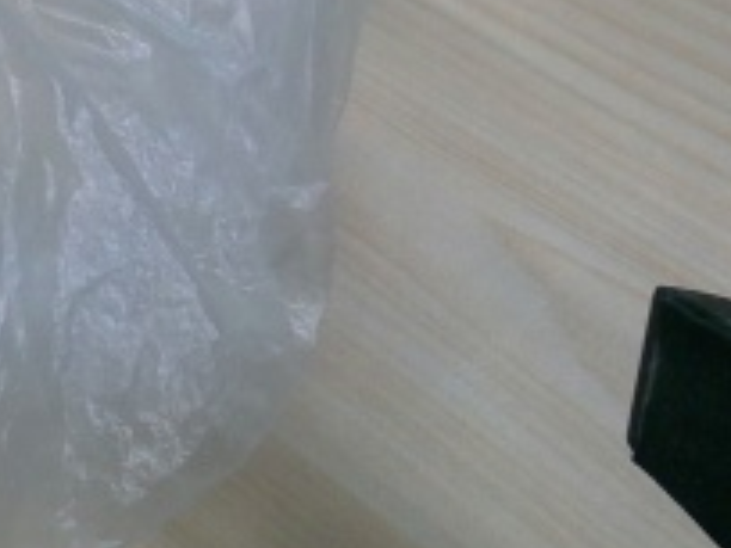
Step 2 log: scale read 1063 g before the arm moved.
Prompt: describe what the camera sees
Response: A wrinkled, translucent plastic bag lies on the left of a pale wood-grain surface, with a dark, angular part poking in at the right edge.

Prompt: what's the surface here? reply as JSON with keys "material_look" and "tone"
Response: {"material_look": "wood grain", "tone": "light"}

Prompt: Let me know the depth of the bag located at x=152, y=202. (Unit: centimetres) Digits only.
Response: 17.3

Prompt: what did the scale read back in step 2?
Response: The scale read 1063 g.

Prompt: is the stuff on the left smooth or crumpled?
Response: It's crumpled, with wrinkles all over it.

Prompt: Give the depth of pixel x=546, y=37 relative to the camera. (Unit: centimetres) Digits only.
Response: 20.5

Prompt: distance between pixel x=614, y=16 and the bag located at x=152, y=202 in centimetres? Digits only.
Response: 12.5

Prompt: I'm checking: pixel x=259, y=463 further than 9 cm from the camera? Reply YES or NO.
Response: YES

